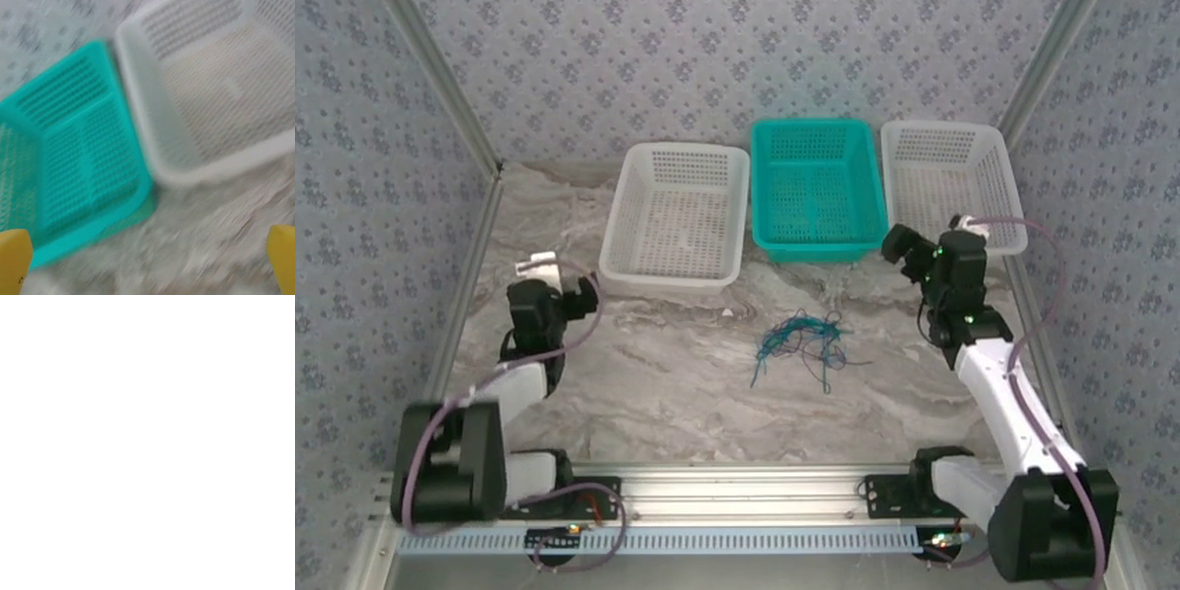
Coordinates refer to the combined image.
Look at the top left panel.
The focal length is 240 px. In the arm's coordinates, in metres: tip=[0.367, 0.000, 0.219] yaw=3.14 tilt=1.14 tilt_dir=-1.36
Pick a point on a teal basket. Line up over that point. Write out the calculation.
Teal basket: pixel (11, 185)
Going straight down, the gripper lands at: (235, 292)
Error right in the picture ≈ -0.308 m
Error up in the picture ≈ 0.163 m
Picture right, in the arm's axes = (cos(yaw), sin(yaw)) = (cos(3.14), sin(3.14)) = (-1.000, 0.002)
Picture up, in the arm's axes = (-sin(yaw), cos(yaw)) = (-0.002, -1.000)
Move = error right × picture right + error up × picture up = -0.308 × (-1.000, 0.002) + 0.163 × (-0.002, -1.000) = (0.308, -0.164) m
Target = tip + move = (0.367, 0.000) + (0.308, -0.164) = (0.675, -0.164) m
Length of the move = √(0.308² + (-0.164)²) = 0.349 m
Lined up already (within 0.02 m)? 0.349 ≥ 0.02, so no
